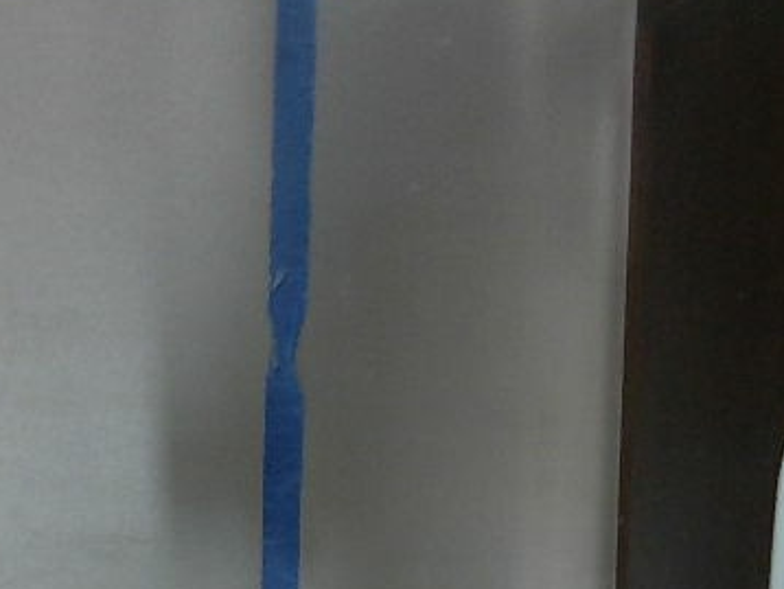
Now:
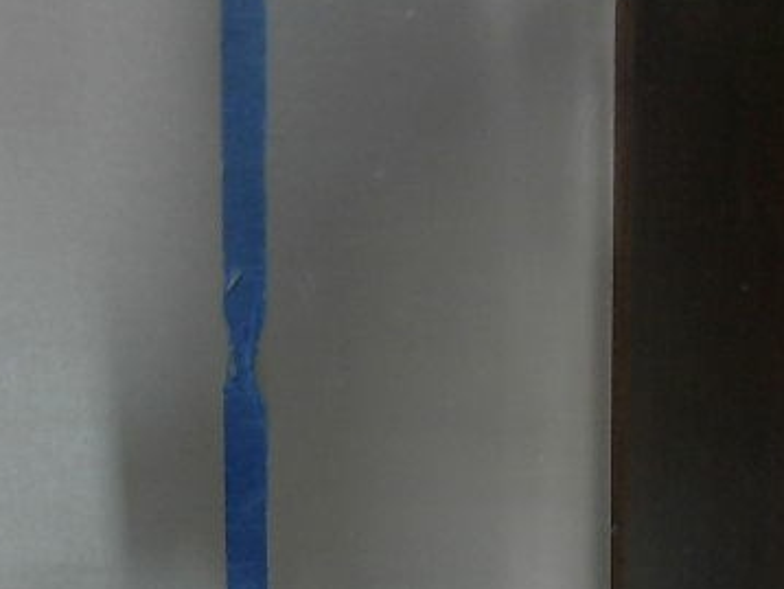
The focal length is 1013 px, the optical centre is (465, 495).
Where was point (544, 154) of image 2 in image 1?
[565, 172]
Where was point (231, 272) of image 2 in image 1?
[276, 272]
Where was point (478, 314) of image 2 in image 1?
[500, 317]
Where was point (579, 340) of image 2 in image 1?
[593, 344]
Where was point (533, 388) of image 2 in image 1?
[549, 387]
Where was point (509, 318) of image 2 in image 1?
[528, 322]
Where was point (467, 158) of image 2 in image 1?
[494, 175]
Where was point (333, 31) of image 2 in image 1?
[376, 57]
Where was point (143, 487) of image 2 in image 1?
[190, 466]
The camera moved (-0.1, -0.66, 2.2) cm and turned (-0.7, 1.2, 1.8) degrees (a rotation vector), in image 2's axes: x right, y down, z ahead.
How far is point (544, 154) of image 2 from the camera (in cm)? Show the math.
In image 1: (565, 172)
Lens distortion: small
With the camera's turn undone = (565, 172) rotated by (0.7, -1.2, -1.8) degrees = (534, 156)
Disparity in x = 534 - 544 = -10 px
Pixels from centre = 534 - 465 = 69 px
Depth = (focal length * move right - pixels from centre * move ahead) / disparity = (1013 * (-0.1) - 69 * 2.2) / (-10) = (-101.3 - 151.8) / (-10) = -253.1 / (-10) = 25.3 cm
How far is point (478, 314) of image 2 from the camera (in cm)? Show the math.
In image 1: (500, 317)
Lens distortion: small
With the camera's turn undone = (500, 317) rotated by (0.7, -1.2, -1.8) degrees = (473, 304)
Disparity in y = 304 - 314 = -10 px
Pixels from centre = 304 - 495 = -191 px
Depth = (focal length * move down - pixels from centre * move ahead) / disparity = (1013 * (-0.66) - (-191) * 2.2) / (-10) = (-668.58 - (-420.2)) / (-10) = -248.38 / (-10) = 24.8 cm
